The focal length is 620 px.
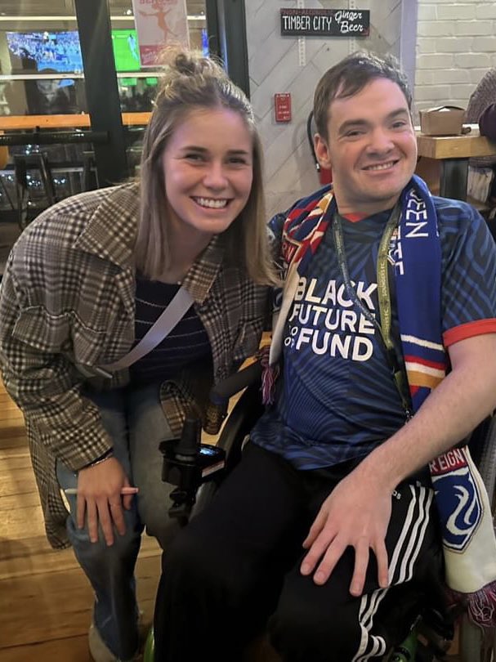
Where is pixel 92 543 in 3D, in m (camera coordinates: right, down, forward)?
(-0.29, 0.40, 1.17)

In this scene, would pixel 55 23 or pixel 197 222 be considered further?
pixel 55 23

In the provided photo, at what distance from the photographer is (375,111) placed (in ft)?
3.53

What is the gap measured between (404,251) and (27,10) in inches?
153

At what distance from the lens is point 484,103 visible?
2.46 metres

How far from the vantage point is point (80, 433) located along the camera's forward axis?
1.17 m

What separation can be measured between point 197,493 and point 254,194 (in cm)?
56

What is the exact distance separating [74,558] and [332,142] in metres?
1.23

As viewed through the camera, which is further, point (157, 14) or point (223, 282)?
point (157, 14)

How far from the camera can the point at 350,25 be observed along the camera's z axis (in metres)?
3.49

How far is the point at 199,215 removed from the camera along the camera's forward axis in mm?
1088

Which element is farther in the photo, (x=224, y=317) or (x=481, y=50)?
(x=481, y=50)

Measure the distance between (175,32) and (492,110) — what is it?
95.8 inches

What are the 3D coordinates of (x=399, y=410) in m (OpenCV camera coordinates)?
(0.25, 0.13, 1.02)

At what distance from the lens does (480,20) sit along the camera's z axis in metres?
3.68

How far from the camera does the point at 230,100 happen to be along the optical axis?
1.09 metres

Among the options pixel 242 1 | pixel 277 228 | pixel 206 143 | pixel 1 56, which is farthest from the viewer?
pixel 1 56

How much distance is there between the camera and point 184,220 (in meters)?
1.12

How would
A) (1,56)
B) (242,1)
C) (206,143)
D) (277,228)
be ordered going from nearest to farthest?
(206,143)
(277,228)
(242,1)
(1,56)

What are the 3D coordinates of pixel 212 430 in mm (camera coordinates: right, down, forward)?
(-74, 206, 1285)

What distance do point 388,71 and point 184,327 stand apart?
1.96ft

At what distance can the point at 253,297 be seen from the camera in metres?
1.23

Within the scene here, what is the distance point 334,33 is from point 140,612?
3.19m
